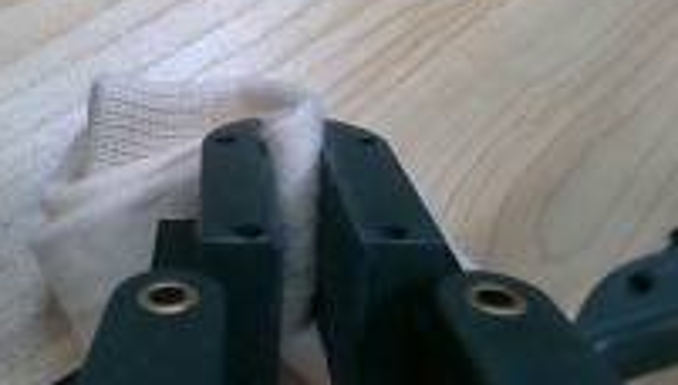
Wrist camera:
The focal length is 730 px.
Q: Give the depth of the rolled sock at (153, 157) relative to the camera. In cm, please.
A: Around 9.4 cm.
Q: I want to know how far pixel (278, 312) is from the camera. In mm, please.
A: Around 77 mm.
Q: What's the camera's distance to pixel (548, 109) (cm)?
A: Around 17.7 cm.
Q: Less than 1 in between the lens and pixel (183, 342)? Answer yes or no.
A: No.
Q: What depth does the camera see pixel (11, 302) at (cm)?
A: Around 11.4 cm.
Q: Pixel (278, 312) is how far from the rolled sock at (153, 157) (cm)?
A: Around 3.0 cm.
